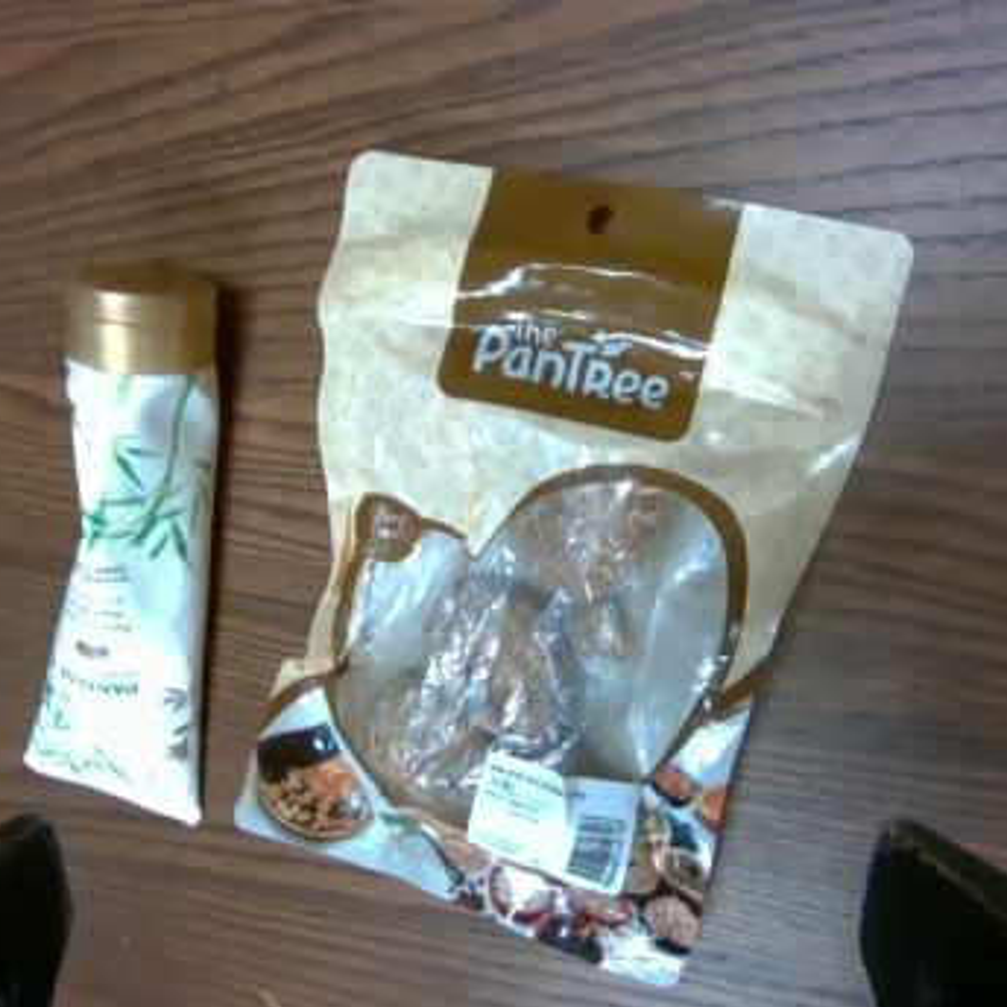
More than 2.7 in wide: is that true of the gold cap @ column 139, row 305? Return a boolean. False
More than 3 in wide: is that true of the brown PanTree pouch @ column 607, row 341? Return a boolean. True
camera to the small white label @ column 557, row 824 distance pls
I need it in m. 0.284 m
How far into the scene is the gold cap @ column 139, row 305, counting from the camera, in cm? 29.3 cm
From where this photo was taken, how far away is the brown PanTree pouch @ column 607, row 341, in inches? 10.0 in
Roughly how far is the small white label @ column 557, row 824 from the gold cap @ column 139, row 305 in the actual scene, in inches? 8.0 in
